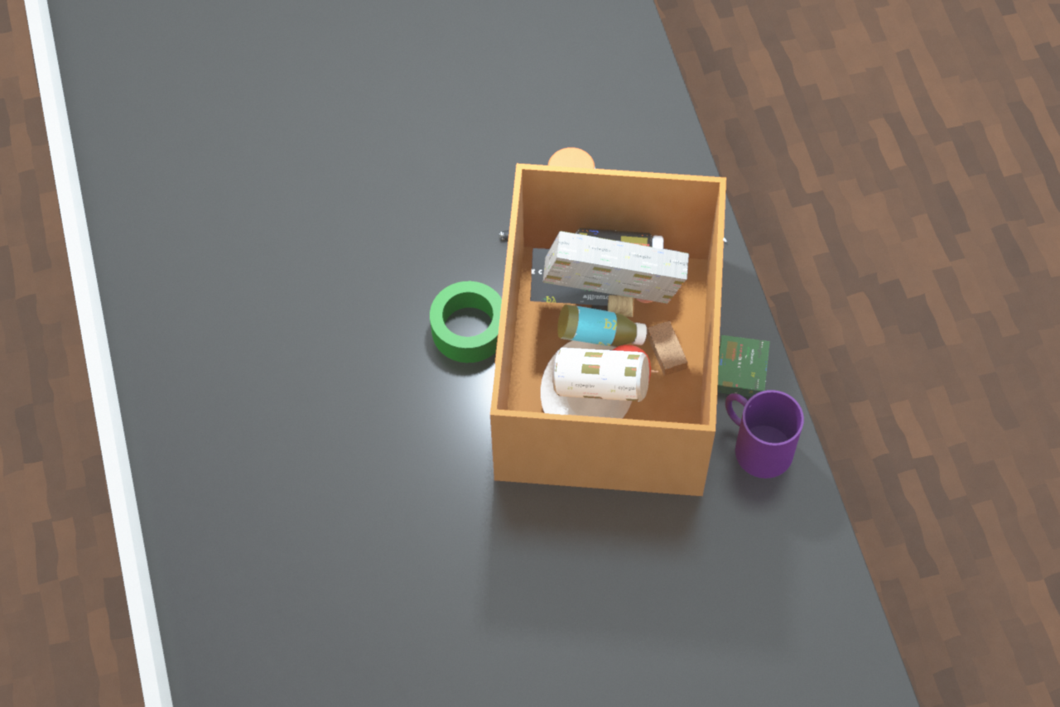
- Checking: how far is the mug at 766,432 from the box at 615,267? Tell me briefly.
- Approximately 1.2 feet.
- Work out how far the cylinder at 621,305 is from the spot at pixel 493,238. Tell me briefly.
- Estimated: 1.1 feet.
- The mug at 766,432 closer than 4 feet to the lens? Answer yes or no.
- No.
